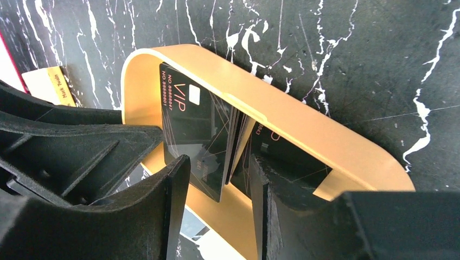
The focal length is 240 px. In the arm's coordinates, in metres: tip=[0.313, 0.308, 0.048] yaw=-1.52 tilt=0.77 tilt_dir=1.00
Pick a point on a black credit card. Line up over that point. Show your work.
Black credit card: pixel (195, 111)
Spot straight below the gripper: (221, 157)
Error right in the picture ~ -0.018 m
Error up in the picture ~ 0.029 m
Picture right, in the arm's axes = (cos(yaw), sin(yaw)) = (cos(-1.52), sin(-1.52)) = (0.051, -0.999)
Picture up, in the arm's axes = (-sin(yaw), cos(yaw)) = (0.999, 0.051)
Move = error right * picture right + error up * picture up = -0.018 * (0.051, -0.999) + 0.029 * (0.999, 0.051) = (0.028, 0.019) m
Target = tip + move = (0.313, 0.308) + (0.028, 0.019) = (0.341, 0.327) m
Length of the move = sqrt(0.028**2 + 0.019**2) = 0.034 m
Lined up already (within 0.02 m)? 0.034 >= 0.02, so no
